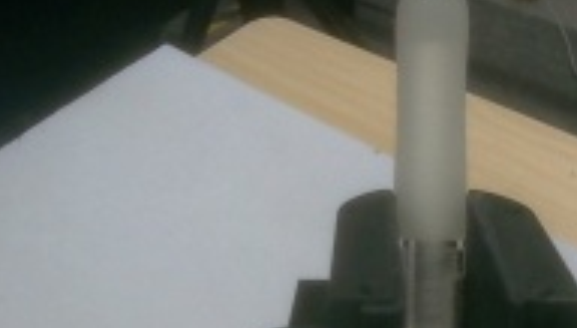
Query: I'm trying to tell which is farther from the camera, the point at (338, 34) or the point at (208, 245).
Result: point at (338, 34)
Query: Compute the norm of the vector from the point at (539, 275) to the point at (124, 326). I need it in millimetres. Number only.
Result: 279
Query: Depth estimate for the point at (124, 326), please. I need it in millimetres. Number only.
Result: 323
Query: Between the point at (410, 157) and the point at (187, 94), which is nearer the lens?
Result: point at (410, 157)
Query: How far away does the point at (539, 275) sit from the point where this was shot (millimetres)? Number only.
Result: 74
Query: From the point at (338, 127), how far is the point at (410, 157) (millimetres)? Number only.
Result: 350
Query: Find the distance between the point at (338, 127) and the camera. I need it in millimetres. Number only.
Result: 433
